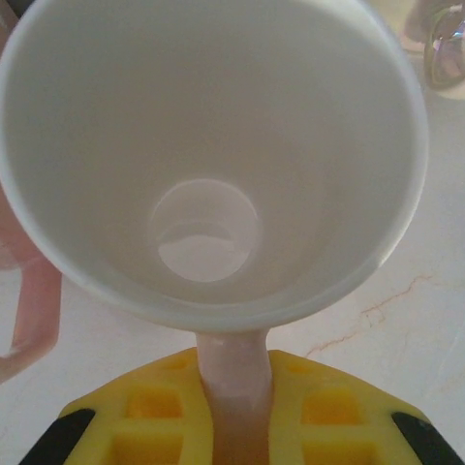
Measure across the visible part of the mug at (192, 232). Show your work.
Actual span ≈ 6.2 cm
Edge pixels: (27, 232), (404, 232)
Span in pixels = 404 − 27 = 377 px
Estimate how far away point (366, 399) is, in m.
0.067
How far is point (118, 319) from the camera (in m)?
0.170
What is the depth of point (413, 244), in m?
0.176
